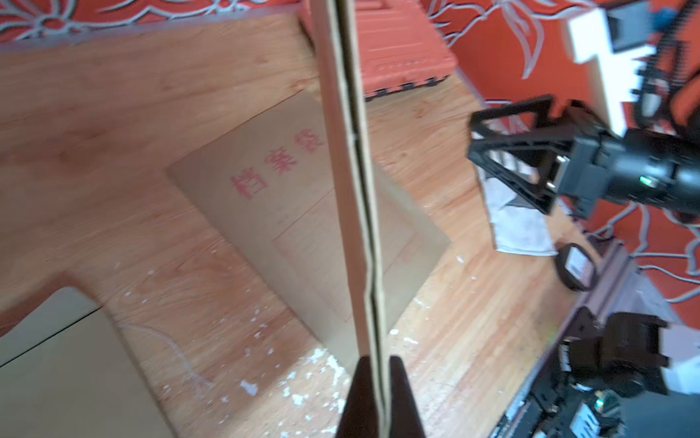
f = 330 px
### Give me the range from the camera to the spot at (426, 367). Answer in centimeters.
Roughly 45.3 centimeters.

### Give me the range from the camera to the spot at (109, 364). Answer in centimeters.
Roughly 35.9 centimeters.

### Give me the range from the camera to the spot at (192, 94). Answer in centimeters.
Roughly 48.6 centimeters.

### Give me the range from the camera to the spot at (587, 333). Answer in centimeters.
Roughly 53.4 centimeters.

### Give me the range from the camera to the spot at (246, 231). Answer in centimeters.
Roughly 43.9 centimeters.

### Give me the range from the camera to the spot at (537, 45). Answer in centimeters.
Roughly 62.6 centimeters.

